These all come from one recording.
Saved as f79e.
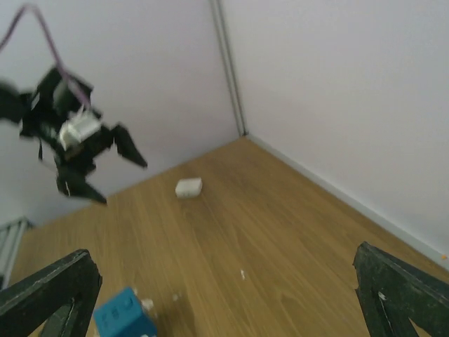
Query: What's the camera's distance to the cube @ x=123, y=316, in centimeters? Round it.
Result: 37
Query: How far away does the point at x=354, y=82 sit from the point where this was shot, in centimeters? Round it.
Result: 45
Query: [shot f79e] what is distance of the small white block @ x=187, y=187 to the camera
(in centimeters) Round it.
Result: 71
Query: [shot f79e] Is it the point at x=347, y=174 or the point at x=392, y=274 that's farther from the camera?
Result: point at x=347, y=174
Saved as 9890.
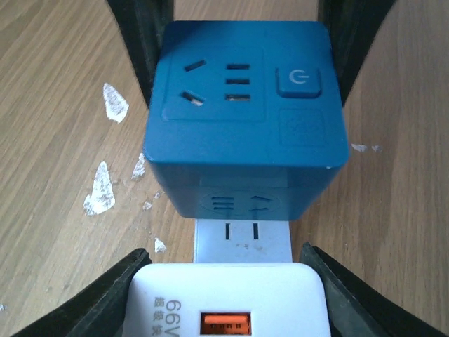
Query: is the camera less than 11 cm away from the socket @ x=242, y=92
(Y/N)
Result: Y
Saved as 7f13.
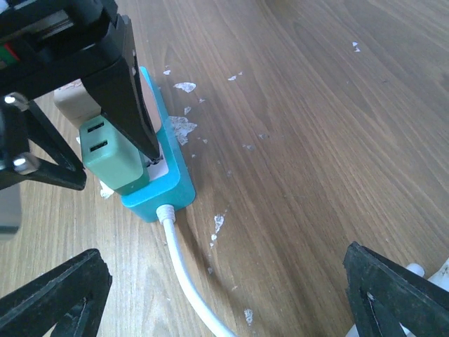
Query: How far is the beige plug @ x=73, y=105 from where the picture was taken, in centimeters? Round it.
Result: 17
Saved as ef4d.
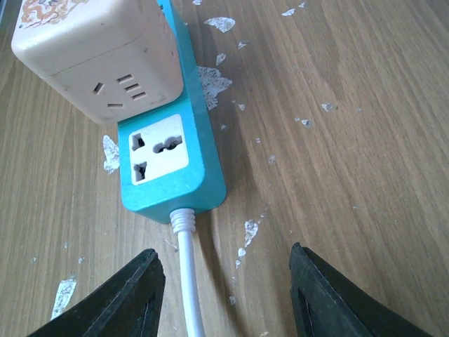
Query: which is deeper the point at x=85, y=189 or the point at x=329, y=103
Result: point at x=85, y=189
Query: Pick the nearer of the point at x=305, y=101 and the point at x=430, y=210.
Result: point at x=430, y=210
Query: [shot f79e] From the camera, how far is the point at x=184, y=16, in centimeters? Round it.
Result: 74
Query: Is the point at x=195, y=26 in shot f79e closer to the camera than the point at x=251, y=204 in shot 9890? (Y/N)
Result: N
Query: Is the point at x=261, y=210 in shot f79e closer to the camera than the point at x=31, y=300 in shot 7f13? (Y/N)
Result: N
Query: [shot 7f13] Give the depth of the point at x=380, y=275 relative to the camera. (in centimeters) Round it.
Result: 7
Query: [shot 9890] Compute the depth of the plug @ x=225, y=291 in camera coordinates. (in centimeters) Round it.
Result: 7
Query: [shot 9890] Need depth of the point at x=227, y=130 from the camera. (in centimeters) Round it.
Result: 8
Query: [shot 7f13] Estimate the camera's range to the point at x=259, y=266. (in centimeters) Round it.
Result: 18
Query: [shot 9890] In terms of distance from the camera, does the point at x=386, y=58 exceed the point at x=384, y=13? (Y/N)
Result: Y
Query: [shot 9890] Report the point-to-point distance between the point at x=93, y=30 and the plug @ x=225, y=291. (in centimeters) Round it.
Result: 24
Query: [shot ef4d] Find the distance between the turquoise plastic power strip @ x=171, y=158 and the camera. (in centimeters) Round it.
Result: 14
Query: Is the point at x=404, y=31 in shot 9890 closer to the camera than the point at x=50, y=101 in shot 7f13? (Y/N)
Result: Y
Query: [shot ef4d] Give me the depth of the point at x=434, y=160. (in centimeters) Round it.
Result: 13
